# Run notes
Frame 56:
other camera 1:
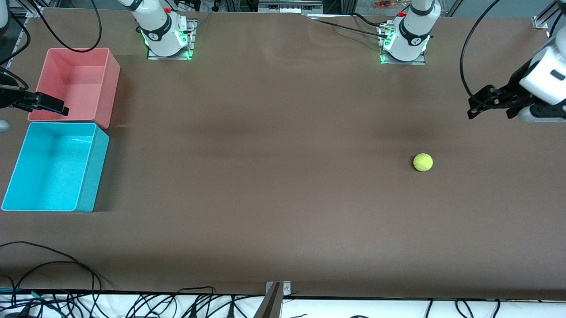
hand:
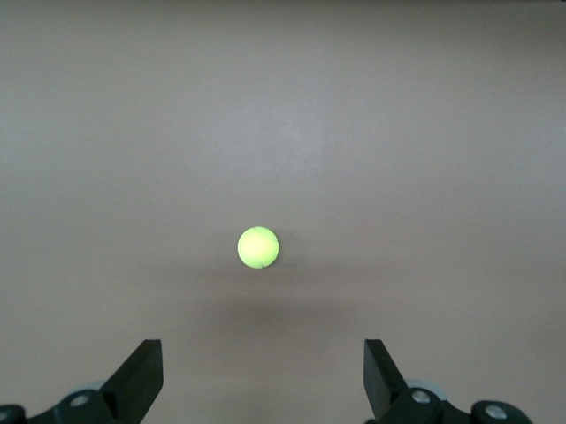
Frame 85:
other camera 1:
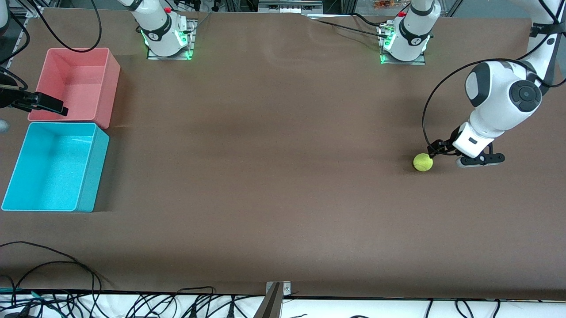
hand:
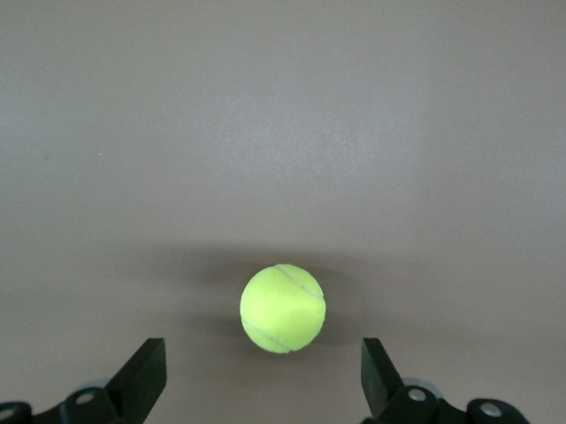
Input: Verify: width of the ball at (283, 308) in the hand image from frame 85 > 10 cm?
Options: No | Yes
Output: No
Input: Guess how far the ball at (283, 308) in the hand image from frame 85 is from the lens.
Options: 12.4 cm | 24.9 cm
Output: 24.9 cm
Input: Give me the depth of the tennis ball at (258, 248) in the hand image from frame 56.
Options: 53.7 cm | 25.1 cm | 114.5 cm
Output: 53.7 cm
